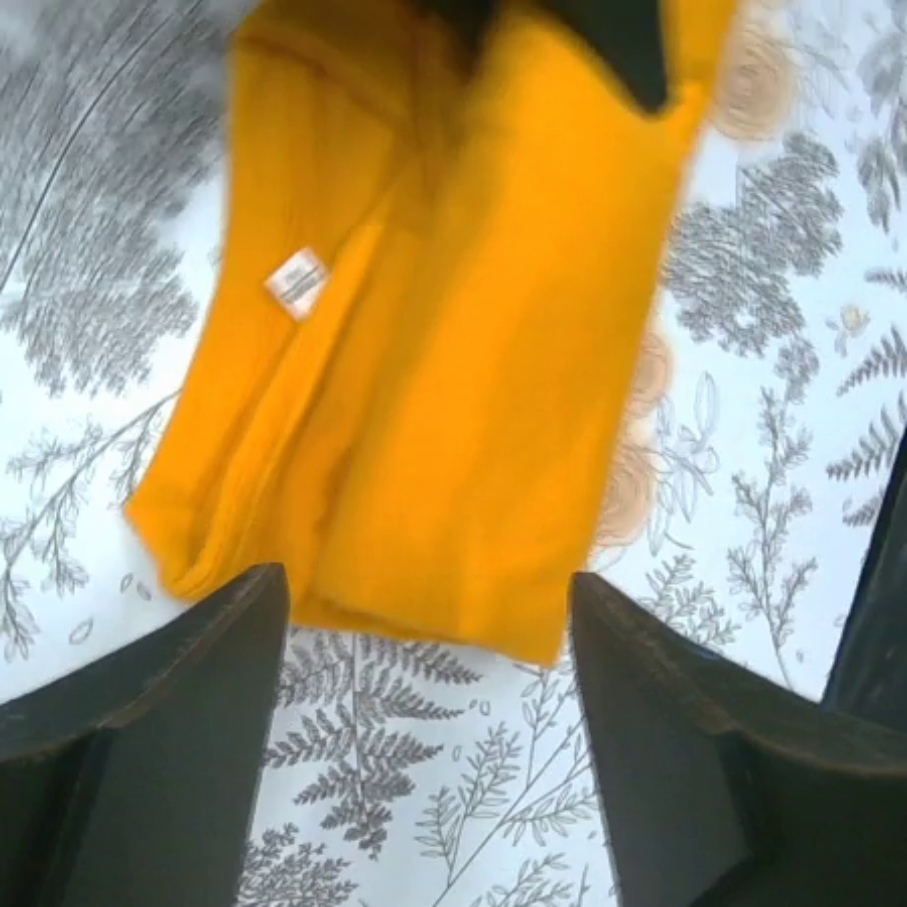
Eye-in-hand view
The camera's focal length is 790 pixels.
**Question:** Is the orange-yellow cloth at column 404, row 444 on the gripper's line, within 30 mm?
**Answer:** yes

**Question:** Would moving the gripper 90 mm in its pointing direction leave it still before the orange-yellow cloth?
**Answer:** no

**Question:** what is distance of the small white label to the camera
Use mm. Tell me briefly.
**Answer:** 227 mm or so.

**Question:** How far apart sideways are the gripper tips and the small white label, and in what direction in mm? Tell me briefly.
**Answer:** 38 mm left.

